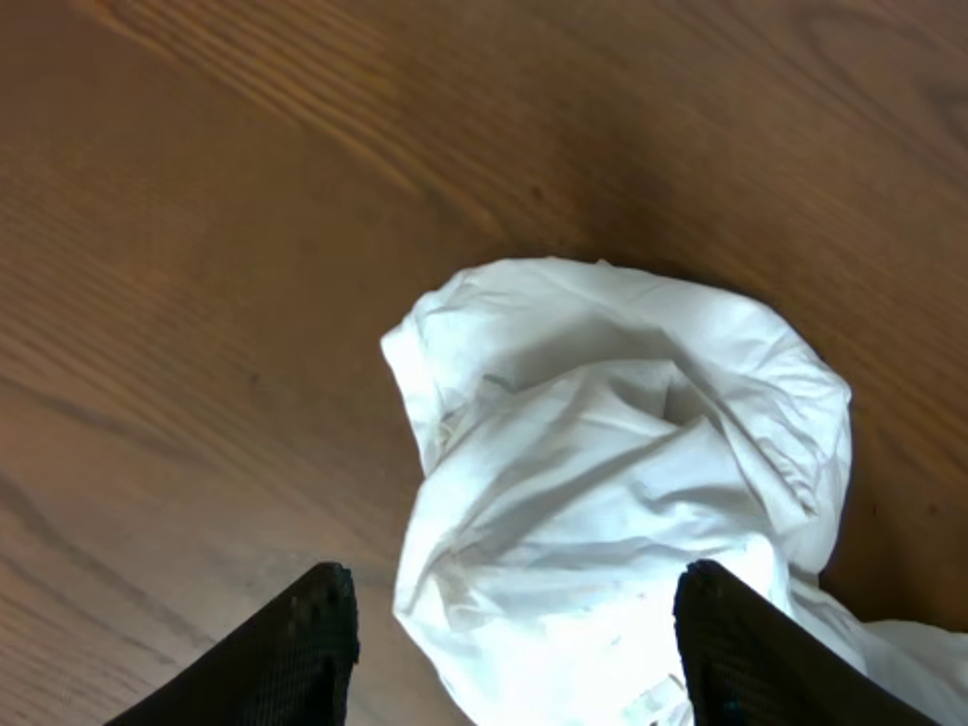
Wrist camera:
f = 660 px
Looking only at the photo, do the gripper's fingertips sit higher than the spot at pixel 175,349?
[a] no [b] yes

a

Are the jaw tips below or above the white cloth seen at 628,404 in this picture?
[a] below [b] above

a

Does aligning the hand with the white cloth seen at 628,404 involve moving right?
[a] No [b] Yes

b

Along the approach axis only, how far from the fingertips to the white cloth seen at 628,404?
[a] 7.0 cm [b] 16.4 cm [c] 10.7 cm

b

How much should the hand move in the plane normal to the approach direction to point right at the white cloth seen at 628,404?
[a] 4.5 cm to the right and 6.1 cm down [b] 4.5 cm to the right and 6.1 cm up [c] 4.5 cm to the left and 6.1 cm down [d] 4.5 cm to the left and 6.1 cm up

a

